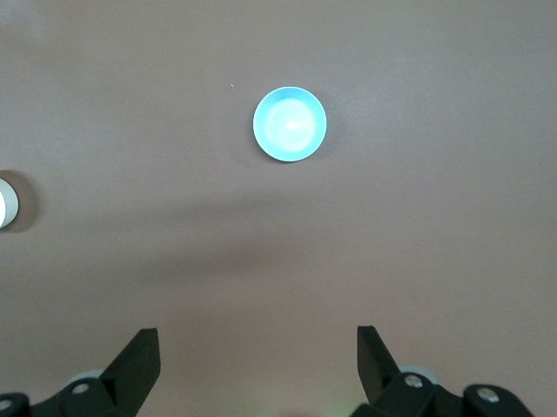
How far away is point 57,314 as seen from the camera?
0.677 m

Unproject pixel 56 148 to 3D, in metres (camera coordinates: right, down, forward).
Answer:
(-0.416, -0.113, 0.618)

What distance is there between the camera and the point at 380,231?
617mm

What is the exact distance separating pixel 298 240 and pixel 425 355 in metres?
0.341

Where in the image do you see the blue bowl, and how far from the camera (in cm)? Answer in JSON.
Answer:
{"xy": [289, 124], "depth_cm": 59.1}

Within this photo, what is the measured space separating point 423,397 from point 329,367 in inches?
24.85

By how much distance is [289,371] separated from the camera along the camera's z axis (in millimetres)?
675

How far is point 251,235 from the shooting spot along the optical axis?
63.0 cm

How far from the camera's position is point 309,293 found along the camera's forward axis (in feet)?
2.114

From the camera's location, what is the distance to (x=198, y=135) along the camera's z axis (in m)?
0.602

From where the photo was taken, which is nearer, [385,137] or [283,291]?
[385,137]

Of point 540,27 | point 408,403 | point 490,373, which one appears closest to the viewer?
point 408,403

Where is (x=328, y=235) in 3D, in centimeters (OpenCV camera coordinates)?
(8.8, 4.8, 62.3)

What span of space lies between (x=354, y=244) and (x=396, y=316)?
166mm

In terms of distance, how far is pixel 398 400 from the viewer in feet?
0.312

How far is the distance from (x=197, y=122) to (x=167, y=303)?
35.5 cm

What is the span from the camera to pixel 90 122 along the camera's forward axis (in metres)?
0.606

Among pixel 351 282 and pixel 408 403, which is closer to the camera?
pixel 408 403
